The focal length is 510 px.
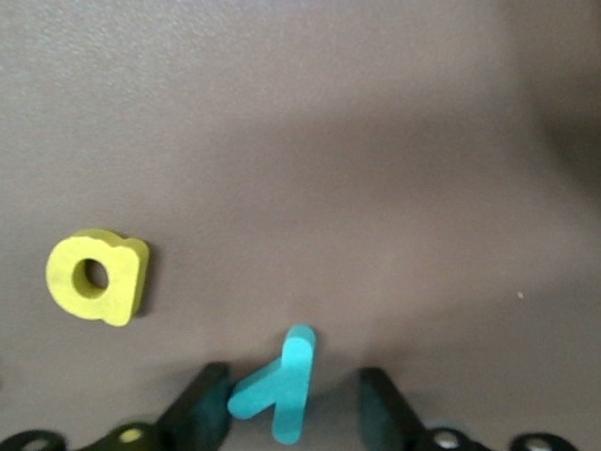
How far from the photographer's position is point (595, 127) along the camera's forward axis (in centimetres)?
12.5

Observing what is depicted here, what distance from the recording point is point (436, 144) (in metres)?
0.132

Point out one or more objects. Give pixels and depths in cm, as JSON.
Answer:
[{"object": "teal letter", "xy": [284, 385], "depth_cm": 14.8}]

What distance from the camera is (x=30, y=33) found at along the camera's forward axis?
5.34 inches

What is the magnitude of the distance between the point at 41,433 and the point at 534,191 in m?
0.132

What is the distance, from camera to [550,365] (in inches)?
5.71

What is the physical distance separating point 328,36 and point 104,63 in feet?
0.195

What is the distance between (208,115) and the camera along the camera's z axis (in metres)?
0.136

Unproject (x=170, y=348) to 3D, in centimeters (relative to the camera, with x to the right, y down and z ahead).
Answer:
(-3.9, 3.7, 15.7)

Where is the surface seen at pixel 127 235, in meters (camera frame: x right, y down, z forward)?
(-0.049, 0.003, 0.148)

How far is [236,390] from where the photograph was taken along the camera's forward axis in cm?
15.3

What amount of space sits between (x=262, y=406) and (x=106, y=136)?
8.8 centimetres

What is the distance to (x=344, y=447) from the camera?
0.160m

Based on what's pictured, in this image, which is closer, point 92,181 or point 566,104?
point 566,104

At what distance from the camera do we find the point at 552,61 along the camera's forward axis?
0.400 feet

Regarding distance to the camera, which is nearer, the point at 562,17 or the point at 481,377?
the point at 562,17

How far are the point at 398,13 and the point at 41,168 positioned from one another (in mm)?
105
